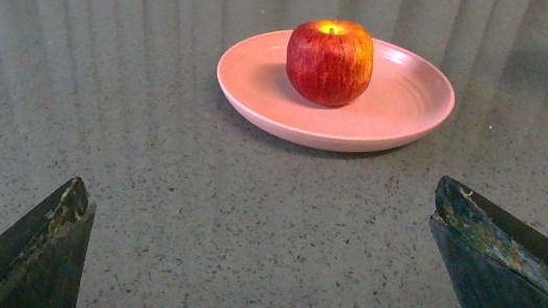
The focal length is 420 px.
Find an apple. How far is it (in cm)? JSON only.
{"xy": [329, 52], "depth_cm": 31.5}
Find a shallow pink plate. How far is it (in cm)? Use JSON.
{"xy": [408, 99], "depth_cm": 35.4}
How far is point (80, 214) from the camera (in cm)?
9.3
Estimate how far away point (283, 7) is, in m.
0.61
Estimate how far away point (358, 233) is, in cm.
23.8
